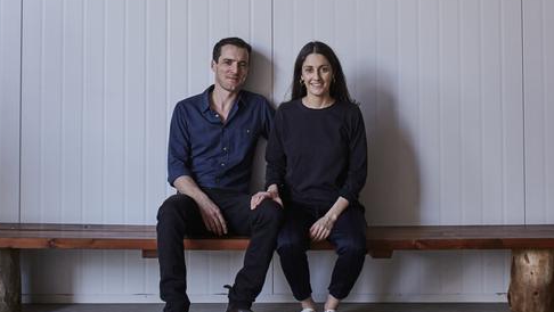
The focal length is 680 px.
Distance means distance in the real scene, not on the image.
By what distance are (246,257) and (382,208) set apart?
915mm

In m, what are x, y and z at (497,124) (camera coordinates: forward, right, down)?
(3.63, 1.17, -0.17)

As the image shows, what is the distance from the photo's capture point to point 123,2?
3532 millimetres

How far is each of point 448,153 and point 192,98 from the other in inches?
54.4

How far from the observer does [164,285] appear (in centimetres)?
298

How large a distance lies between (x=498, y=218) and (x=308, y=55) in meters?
1.34

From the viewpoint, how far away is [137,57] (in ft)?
11.6

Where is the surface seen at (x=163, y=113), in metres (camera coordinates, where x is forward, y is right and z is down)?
(3.57, -0.60, -0.23)

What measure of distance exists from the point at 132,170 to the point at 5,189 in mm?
674

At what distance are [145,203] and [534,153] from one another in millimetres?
2076

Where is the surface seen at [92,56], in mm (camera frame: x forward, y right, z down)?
(3539, -965, -523)

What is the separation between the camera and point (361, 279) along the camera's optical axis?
3676 mm

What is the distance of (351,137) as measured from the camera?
11.0ft

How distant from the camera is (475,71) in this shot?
11.9 feet

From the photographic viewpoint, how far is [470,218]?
365 cm

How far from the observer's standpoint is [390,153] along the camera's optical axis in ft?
11.9

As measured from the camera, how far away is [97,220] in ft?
11.7

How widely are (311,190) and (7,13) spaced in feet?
6.02
